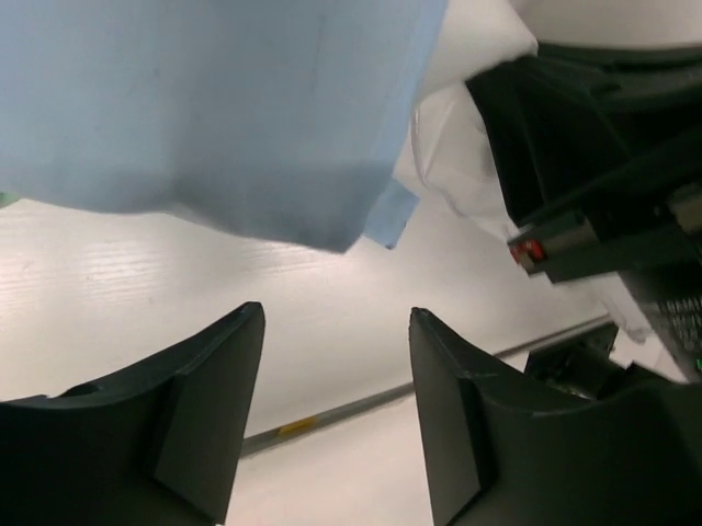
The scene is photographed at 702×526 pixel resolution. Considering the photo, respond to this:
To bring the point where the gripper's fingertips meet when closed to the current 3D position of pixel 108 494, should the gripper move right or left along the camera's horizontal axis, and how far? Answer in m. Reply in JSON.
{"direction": "left", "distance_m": 0.030}

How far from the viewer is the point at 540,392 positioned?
0.243 ft

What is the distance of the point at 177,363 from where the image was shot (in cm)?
8.9

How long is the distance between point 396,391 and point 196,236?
259 millimetres

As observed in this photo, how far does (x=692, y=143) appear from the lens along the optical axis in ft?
0.324

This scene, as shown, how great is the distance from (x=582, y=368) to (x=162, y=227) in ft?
1.740

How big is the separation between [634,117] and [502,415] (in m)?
0.101

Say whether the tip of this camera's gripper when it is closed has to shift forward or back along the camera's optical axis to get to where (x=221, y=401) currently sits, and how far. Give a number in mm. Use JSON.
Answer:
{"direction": "back", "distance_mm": 46}

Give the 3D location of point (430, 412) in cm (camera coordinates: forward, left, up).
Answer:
(11.1, -2.0, -3.8)

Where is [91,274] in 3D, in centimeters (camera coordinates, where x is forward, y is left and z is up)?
(24.2, 15.0, -0.5)

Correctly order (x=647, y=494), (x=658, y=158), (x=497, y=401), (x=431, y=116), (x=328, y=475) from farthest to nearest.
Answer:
(x=328, y=475) > (x=431, y=116) > (x=658, y=158) > (x=497, y=401) > (x=647, y=494)

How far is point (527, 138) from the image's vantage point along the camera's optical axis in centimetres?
16.0

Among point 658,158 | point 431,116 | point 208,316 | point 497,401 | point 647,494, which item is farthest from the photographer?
point 208,316

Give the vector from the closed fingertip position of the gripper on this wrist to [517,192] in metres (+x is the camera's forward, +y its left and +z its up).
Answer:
(0.028, -0.075, 0.047)

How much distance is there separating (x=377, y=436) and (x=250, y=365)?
1.109 feet

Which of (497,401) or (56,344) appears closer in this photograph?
(497,401)

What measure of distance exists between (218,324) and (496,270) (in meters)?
0.362

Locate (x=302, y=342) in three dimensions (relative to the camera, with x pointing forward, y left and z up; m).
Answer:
(0.340, 0.040, -0.061)

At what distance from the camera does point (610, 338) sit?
1.960 feet

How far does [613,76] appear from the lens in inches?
5.14

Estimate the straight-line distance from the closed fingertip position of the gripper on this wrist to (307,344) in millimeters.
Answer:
202

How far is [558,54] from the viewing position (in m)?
0.153

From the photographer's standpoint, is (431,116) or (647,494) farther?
(431,116)

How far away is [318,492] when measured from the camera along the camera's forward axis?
0.419 m

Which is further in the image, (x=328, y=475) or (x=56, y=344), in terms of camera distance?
(x=328, y=475)

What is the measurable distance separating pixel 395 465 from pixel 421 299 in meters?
0.207

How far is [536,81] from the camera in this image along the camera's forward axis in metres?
0.149
